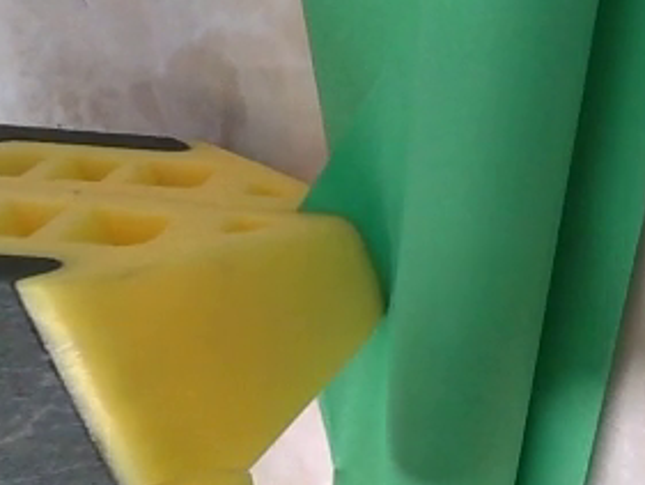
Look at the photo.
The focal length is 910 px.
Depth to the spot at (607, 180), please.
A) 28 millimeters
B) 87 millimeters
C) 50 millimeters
B
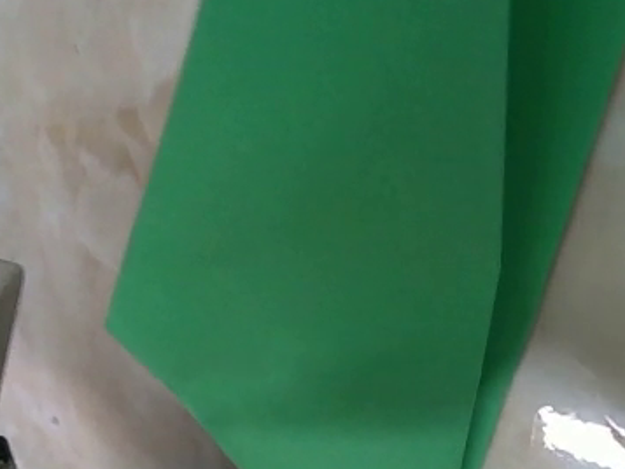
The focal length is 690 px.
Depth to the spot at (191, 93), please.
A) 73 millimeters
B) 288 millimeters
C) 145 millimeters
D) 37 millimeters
C
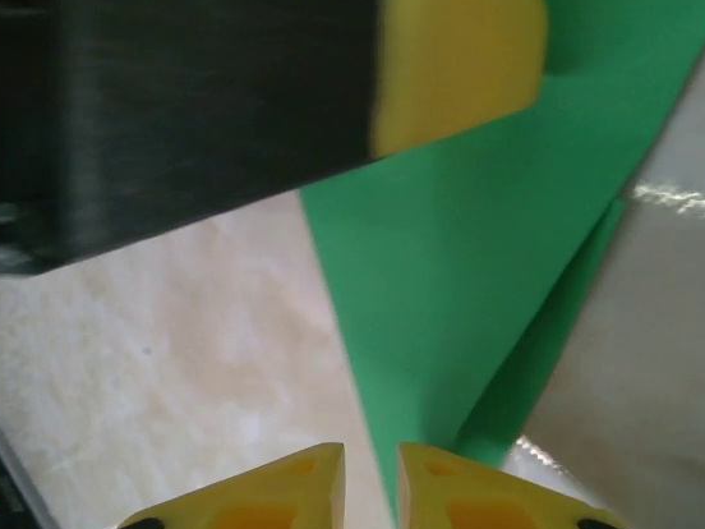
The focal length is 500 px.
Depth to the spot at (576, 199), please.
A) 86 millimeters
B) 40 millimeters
A
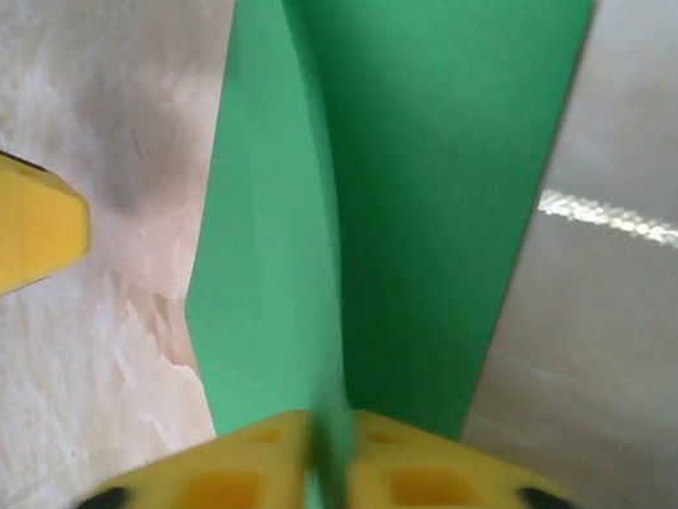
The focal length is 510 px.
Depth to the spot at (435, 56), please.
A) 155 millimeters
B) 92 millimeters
B
